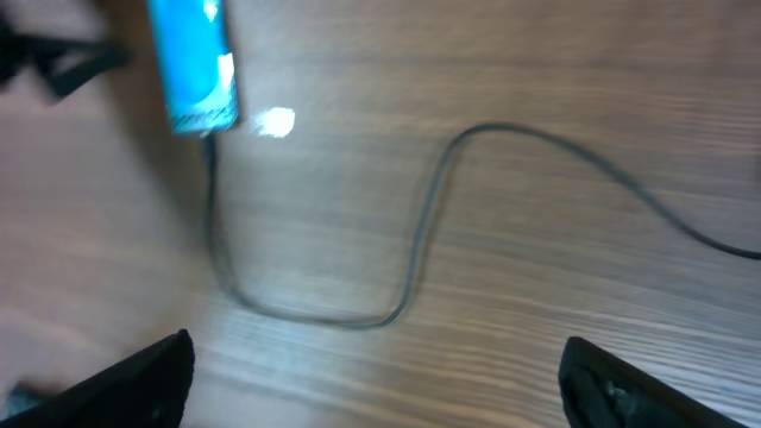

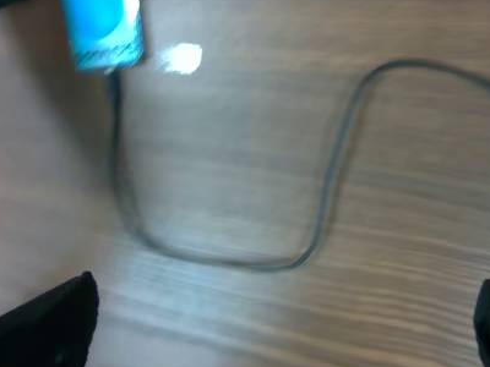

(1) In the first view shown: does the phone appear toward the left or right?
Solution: left
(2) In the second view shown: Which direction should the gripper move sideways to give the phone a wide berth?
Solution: right
